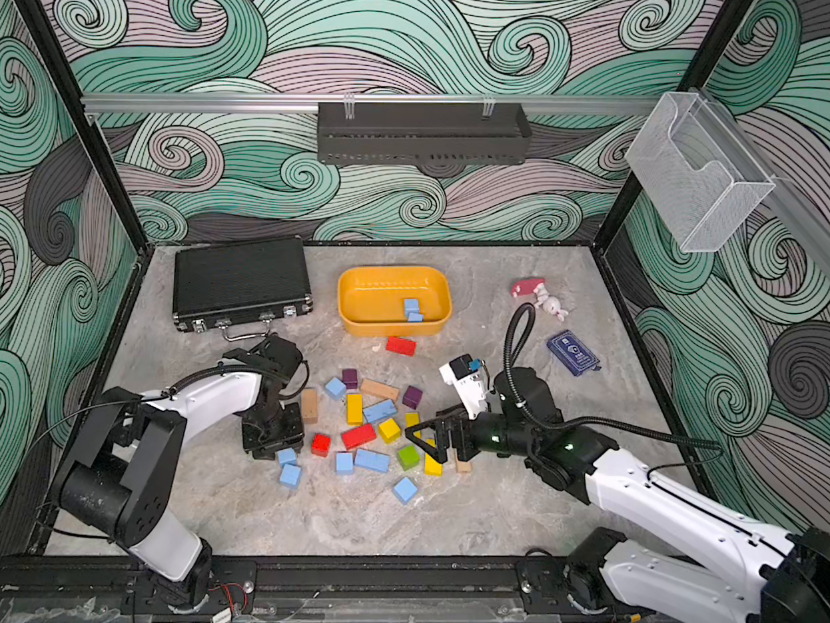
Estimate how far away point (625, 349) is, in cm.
103.9
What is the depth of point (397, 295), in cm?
111.7
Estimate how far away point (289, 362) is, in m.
0.783
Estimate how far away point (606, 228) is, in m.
1.225
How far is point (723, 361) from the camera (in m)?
0.884
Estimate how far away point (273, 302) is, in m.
1.047
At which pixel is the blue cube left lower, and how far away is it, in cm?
(290, 475), 84.0 cm
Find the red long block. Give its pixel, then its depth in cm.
(364, 434), 91.1 cm
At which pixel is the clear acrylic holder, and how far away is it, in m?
(696, 170), 0.802 m
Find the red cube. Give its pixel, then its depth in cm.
(320, 444), 88.3 cm
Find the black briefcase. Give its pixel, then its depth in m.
(202, 284), 1.068 m
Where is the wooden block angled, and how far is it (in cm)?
(368, 386), 97.6 cm
